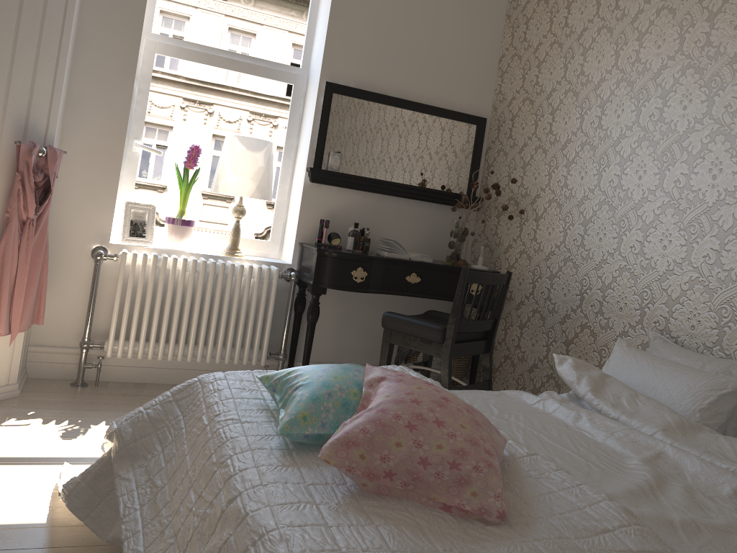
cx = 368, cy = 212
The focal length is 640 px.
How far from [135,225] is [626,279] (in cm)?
239

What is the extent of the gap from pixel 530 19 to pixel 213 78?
187 cm

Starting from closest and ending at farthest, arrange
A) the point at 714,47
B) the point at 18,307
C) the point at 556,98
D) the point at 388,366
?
1. the point at 388,366
2. the point at 714,47
3. the point at 18,307
4. the point at 556,98

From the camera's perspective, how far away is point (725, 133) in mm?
2394

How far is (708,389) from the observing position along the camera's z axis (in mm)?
1968

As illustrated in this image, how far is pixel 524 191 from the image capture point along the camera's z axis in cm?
353

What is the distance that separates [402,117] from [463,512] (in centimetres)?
283

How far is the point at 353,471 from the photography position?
3.81ft

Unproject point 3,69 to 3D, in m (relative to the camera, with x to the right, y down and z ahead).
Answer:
(-1.47, -0.58, 2.57)

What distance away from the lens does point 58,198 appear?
122 inches

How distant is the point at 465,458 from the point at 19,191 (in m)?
2.24

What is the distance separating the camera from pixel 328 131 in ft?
11.7

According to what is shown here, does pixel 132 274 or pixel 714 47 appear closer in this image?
pixel 714 47

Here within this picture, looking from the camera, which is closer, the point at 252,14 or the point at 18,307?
the point at 18,307

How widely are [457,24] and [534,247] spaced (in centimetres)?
145

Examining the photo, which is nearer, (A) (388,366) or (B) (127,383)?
(A) (388,366)

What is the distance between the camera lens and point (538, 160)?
11.3 ft

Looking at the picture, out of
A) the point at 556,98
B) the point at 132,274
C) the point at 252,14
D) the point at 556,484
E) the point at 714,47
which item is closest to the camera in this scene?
the point at 556,484

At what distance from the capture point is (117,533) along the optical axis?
1.60 meters

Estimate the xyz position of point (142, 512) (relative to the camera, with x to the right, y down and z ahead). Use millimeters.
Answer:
(-522, 691, 1464)

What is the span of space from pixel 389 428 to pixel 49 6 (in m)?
2.43

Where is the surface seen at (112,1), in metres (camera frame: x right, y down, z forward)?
(-1.27, -1.05, 3.15)

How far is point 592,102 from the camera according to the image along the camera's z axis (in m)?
3.11
